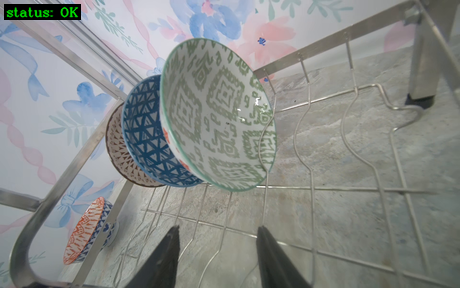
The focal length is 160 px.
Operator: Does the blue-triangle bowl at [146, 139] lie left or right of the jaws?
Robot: Left
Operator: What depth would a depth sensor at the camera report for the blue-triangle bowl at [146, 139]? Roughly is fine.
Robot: Around 6 inches
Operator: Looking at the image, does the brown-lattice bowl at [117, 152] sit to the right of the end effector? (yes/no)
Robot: No
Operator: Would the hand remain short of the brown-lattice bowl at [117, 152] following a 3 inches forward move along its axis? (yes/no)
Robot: Yes
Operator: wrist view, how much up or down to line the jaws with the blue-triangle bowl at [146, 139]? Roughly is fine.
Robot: Up 1 inch
